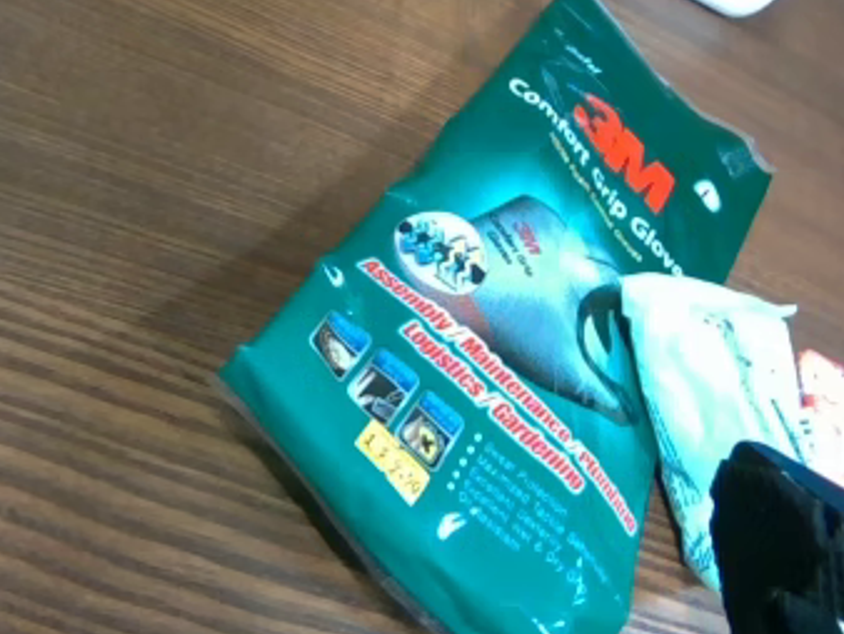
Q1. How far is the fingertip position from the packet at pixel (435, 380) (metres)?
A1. about 0.144 metres

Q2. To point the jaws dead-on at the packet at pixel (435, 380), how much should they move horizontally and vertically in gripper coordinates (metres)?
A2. right 0.039 metres, then down 0.076 metres

